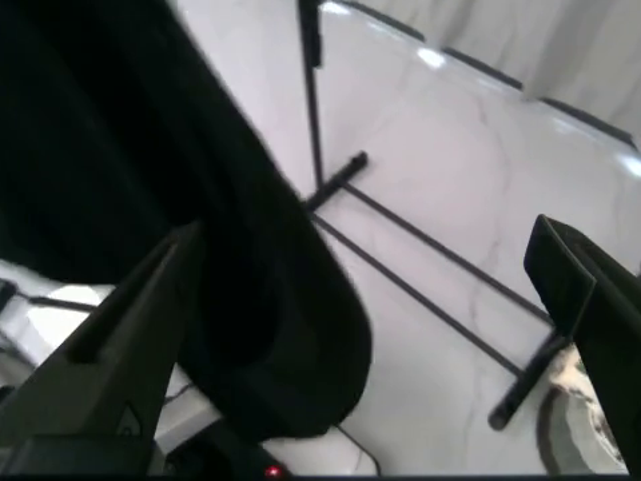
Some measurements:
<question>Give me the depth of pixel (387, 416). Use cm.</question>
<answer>I'd estimate 96.7 cm.</answer>
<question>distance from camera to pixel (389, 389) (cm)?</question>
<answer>Depth: 99.0 cm.</answer>
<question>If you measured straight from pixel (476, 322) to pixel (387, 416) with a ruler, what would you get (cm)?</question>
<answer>31.7 cm</answer>
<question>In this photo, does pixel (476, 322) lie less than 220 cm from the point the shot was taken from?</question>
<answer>yes</answer>
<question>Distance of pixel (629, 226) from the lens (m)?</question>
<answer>Pixel (629, 226) sits about 1.175 m away.</answer>
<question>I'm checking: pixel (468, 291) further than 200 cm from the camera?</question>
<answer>no</answer>
